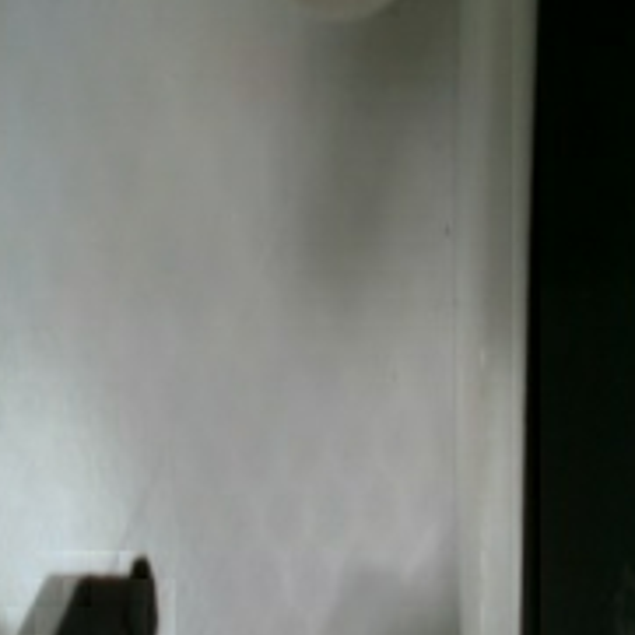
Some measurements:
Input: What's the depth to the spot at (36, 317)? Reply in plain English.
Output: The camera's distance to the spot at (36, 317) comes out to 11.5 cm.
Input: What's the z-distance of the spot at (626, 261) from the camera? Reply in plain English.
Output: The spot at (626, 261) is at a depth of 10.7 cm.
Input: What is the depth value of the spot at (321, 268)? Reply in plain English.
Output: The spot at (321, 268) sits 11.1 cm from the camera.
